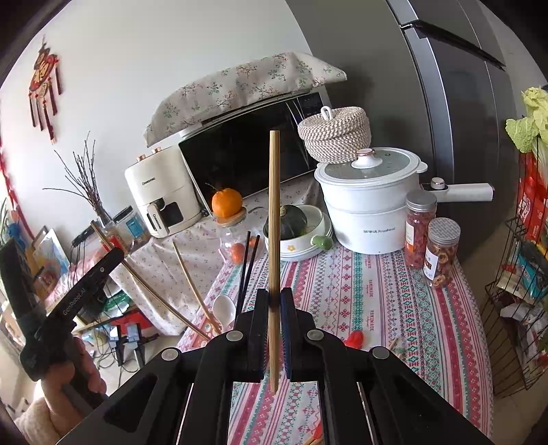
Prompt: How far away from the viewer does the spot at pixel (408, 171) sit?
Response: From the viewpoint of this photo, the spot at pixel (408, 171) is 29.8 cm away.

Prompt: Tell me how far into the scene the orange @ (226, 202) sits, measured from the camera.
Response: The camera is separated from the orange @ (226, 202) by 49.7 cm.

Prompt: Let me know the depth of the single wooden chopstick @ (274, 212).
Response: Looking through the camera, the single wooden chopstick @ (274, 212) is about 12.1 cm away.

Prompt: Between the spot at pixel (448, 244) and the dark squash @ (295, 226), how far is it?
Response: The Euclidean distance from the dark squash @ (295, 226) to the spot at pixel (448, 244) measures 31.7 cm.

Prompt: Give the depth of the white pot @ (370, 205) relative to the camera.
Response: The depth of the white pot @ (370, 205) is 34.1 cm.

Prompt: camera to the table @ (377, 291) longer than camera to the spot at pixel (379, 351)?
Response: Yes

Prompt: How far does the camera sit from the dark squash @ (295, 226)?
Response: The camera sees the dark squash @ (295, 226) at a depth of 46.7 cm.

